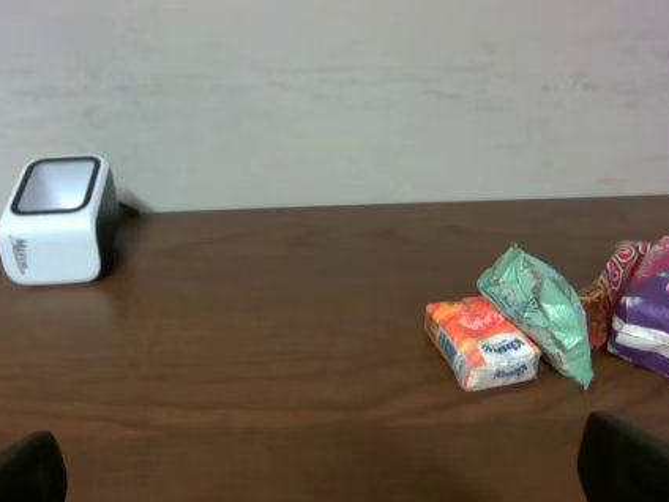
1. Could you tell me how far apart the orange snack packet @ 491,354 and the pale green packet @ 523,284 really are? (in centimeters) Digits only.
6.9
